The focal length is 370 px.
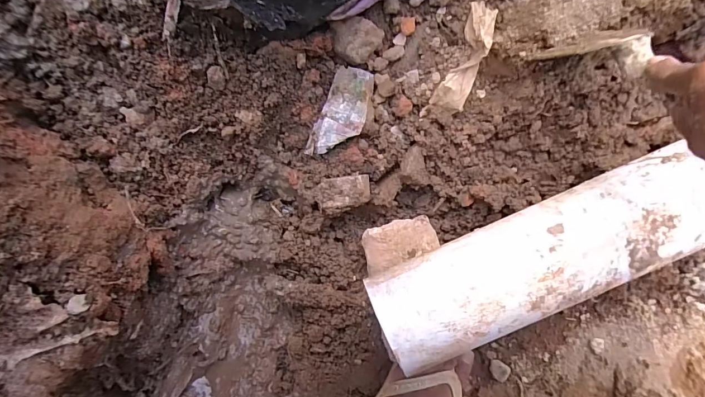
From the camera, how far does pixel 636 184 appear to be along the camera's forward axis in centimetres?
40.2

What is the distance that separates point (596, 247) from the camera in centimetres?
38.2

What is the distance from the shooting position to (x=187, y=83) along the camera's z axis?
1.383ft

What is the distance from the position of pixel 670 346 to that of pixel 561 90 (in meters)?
0.400

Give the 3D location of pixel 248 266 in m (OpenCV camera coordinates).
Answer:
(-0.149, 0.097, 0.530)

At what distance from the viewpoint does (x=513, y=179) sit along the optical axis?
0.503 metres

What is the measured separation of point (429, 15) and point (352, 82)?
0.125 m

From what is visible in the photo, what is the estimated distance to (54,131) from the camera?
407 millimetres

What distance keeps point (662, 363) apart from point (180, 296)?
2.206ft

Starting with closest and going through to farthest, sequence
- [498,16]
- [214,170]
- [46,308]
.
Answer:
1. [46,308]
2. [498,16]
3. [214,170]

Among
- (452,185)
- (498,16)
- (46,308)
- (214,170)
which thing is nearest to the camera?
(46,308)

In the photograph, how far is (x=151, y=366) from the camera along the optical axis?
51.8 centimetres

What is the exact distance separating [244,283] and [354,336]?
0.185 meters

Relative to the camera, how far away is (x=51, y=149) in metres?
0.377

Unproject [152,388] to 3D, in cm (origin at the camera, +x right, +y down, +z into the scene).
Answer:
(-28.1, 26.6, 52.2)

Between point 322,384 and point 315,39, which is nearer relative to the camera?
point 315,39

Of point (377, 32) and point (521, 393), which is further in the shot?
point (521, 393)

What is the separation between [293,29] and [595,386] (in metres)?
0.654

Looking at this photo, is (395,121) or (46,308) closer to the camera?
(46,308)

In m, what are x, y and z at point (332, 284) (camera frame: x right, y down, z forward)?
(-0.030, 0.124, 0.542)

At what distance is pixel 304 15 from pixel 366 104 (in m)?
0.140

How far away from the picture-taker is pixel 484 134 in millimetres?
486

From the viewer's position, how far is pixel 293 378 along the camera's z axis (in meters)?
0.574
